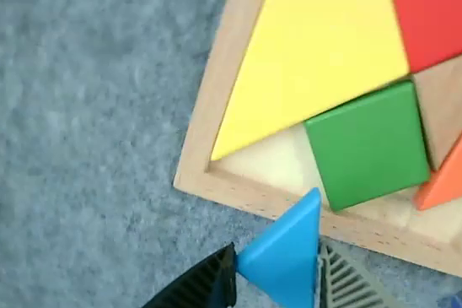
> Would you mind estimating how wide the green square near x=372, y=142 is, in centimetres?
Around 3.6 cm, I'd say.
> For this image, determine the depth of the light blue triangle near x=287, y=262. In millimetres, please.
I'd estimate 119 mm.
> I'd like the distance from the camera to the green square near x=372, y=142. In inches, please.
Close to 4.9 in.
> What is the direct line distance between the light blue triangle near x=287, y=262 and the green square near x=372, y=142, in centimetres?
4.8 cm or so.
